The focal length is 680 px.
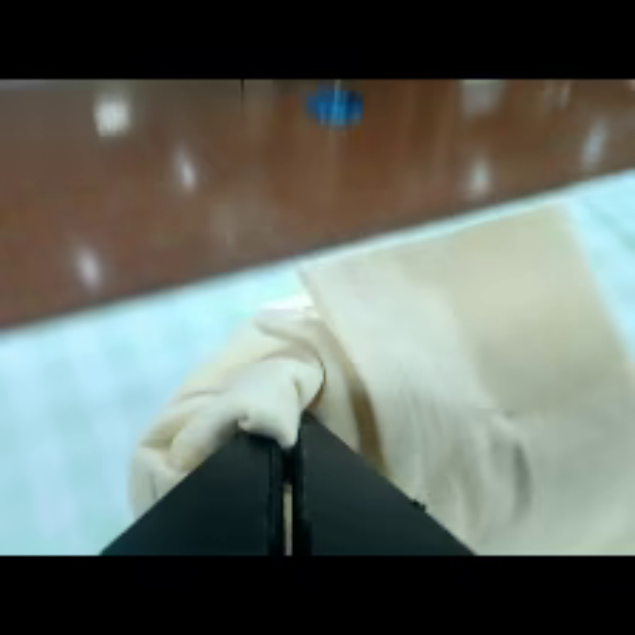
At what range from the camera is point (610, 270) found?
0.99 m

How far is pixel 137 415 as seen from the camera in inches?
30.86

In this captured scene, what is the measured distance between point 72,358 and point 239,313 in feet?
0.71

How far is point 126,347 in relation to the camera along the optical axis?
0.85 meters

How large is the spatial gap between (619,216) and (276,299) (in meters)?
0.58

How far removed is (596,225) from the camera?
41.89 inches

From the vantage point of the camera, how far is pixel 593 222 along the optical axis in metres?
1.07

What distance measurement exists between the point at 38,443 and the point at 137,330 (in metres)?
0.19

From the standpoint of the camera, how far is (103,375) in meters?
0.82

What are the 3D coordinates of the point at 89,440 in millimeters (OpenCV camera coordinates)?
(-230, 125, 759)

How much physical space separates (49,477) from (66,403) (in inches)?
3.71

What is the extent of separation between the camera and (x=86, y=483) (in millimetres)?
724

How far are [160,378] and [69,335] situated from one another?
0.13 metres

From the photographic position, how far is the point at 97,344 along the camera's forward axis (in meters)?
0.85

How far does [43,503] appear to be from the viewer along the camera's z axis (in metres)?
0.70

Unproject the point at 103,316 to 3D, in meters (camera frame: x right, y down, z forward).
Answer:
(-0.248, -0.016, 0.879)

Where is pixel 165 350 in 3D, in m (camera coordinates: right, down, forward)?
(-0.162, 0.027, 0.849)
